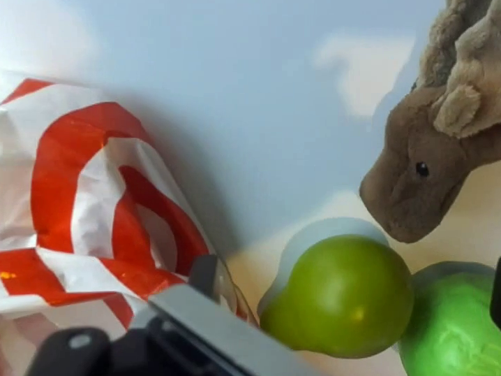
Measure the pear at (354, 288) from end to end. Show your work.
Actual size ≈ 6.5 cm
Endpoints: (314, 351), (383, 245)
Size in the image = √((383 - 314)² + (351 - 245)²) = 126 px
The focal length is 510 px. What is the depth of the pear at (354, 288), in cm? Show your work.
Depth = focal length × actual size / size in the image = 510 × 6.5 / 126 = 26.3 cm
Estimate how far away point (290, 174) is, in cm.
26.5
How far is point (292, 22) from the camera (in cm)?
23.0
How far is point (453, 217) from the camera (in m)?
0.274
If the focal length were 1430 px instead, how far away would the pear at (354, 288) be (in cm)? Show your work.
Depth = focal length × actual size / size in the image = 1430 × 6.5 / 126 = 73.8 cm
